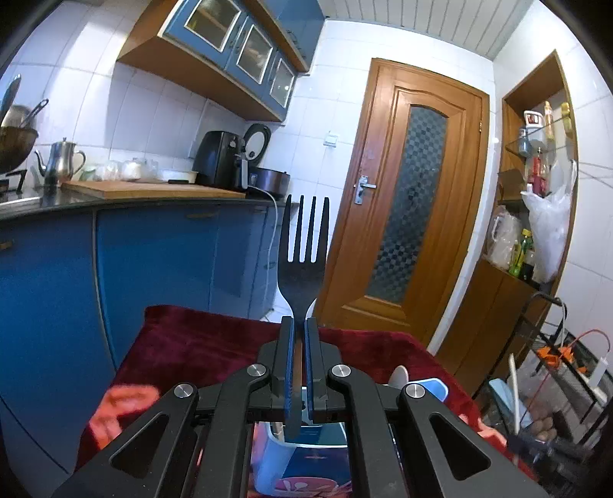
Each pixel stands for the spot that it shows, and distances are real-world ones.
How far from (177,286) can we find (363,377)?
2.385 ft

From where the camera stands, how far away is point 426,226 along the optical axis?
4.234 feet

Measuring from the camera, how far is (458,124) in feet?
3.502

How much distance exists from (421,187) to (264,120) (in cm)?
112.0

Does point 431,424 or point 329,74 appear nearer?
point 431,424

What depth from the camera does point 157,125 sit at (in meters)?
0.824

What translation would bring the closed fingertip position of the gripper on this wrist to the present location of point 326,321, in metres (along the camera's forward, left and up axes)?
(1.448, -0.173, -0.371)

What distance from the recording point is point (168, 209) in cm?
54.8

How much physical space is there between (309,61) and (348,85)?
0.327m

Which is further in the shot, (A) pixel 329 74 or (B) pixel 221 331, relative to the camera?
(A) pixel 329 74

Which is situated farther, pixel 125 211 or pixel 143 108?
pixel 143 108

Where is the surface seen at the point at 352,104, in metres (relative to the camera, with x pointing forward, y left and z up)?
(1.253, -0.328, 1.015)

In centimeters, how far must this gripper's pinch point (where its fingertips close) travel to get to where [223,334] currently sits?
30.5

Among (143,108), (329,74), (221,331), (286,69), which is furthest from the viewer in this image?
(329,74)

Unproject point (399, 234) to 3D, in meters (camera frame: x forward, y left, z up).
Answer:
(1.349, -0.597, 0.170)

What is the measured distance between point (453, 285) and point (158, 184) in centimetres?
164.1

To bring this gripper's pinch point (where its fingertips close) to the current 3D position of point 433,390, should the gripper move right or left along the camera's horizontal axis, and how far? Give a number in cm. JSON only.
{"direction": "right", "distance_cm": 14.6}

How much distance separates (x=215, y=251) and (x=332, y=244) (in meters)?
0.826

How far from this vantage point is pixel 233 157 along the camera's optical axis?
1009mm

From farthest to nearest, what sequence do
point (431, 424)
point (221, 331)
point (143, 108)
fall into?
point (143, 108)
point (221, 331)
point (431, 424)

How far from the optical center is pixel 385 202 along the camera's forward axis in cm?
132.2

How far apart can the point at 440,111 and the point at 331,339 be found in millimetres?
1520

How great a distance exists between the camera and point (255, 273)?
1.249 m

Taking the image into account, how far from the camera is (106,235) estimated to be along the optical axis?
380 mm

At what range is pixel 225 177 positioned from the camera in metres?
1.013

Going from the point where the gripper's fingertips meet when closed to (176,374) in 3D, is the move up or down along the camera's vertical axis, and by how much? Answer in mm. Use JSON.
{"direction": "down", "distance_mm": 119}

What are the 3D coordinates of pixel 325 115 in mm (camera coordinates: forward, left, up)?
(1318, -159, 954)
